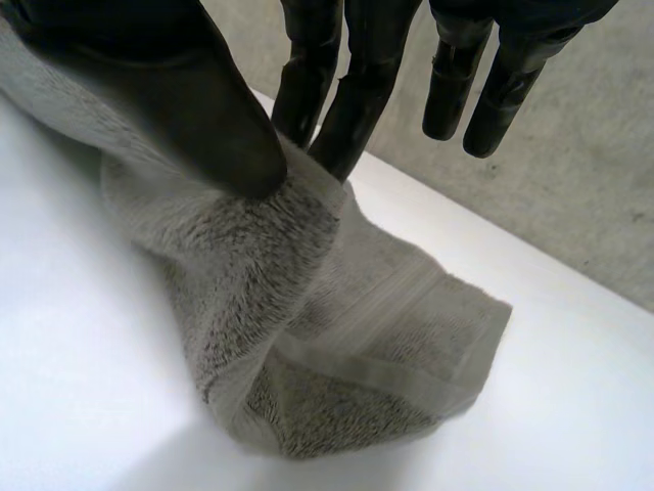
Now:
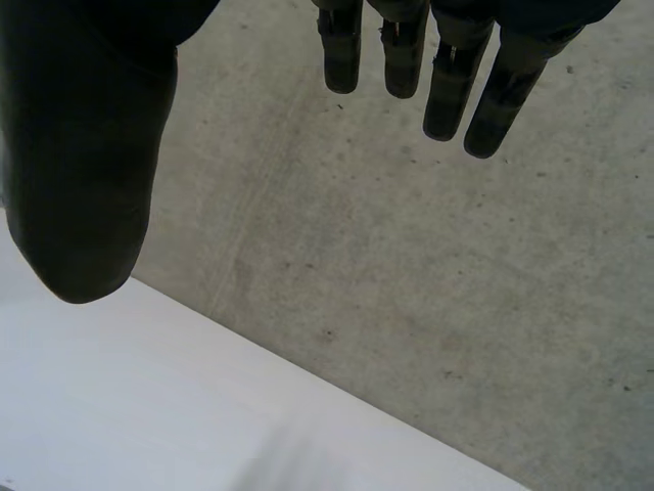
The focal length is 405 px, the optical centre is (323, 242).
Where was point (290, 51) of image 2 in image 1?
out of view
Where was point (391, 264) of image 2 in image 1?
[582, 83]
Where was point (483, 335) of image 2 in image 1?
out of view
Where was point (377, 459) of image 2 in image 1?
[536, 283]
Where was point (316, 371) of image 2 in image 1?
[474, 208]
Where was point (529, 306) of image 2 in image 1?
out of view
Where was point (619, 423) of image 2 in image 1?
out of view
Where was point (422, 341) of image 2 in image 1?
[609, 176]
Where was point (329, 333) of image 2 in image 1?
[494, 168]
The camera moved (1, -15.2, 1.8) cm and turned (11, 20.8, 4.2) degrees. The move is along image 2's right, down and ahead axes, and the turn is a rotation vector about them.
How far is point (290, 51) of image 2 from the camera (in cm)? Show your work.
Match in image 1: out of view, so can't triangulate
Estimated depth ≈ 65.7 cm
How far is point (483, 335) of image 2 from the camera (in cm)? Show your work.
Match in image 1: out of view, so can't triangulate
Estimated depth ≈ 62.3 cm
